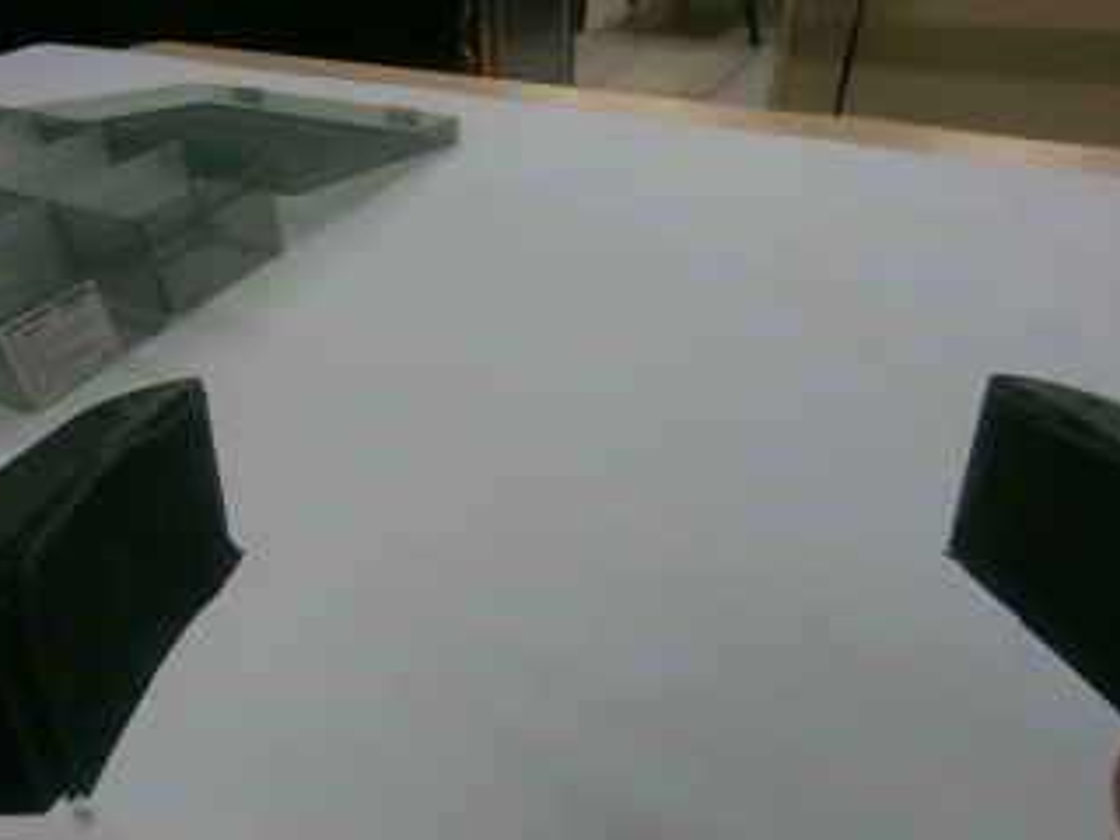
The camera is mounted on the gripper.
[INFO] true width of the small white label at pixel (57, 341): 1.3 inches
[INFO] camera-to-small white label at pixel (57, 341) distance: 9.6 inches
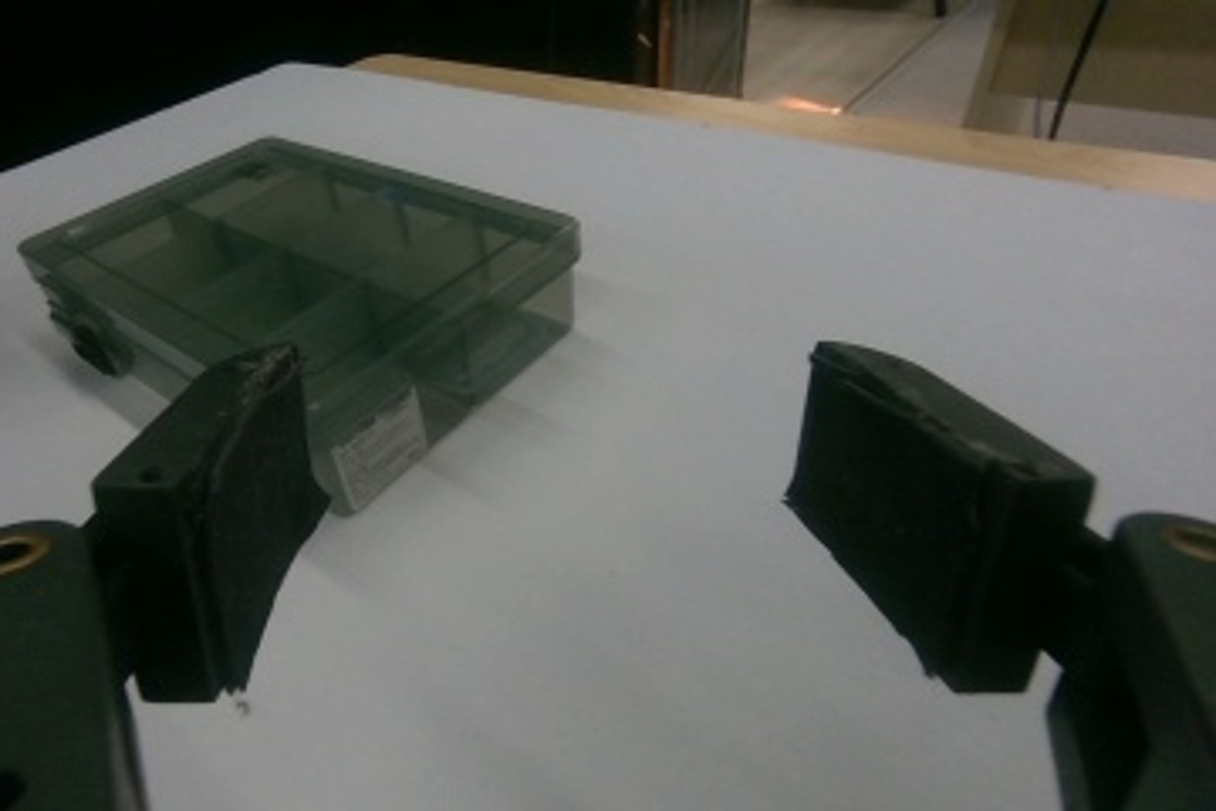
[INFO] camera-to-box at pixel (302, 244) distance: 11.4 inches
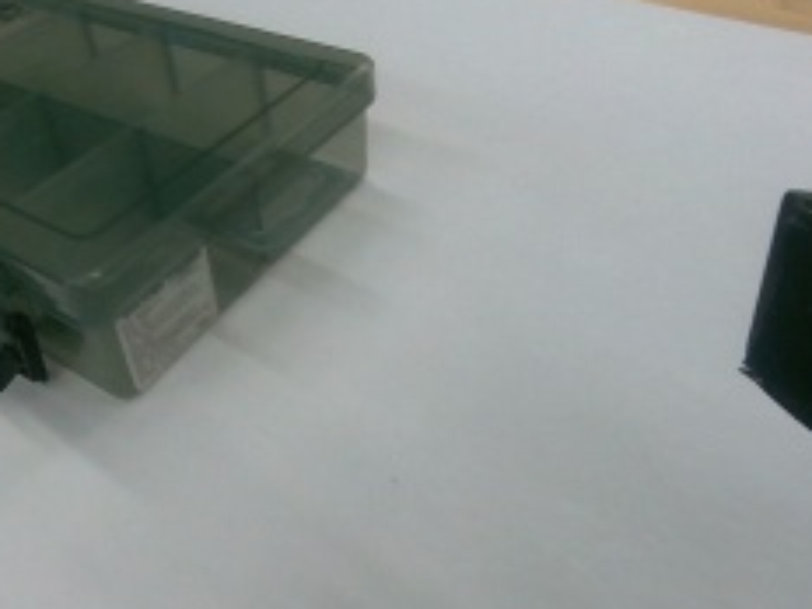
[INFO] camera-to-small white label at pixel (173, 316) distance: 8.3 inches
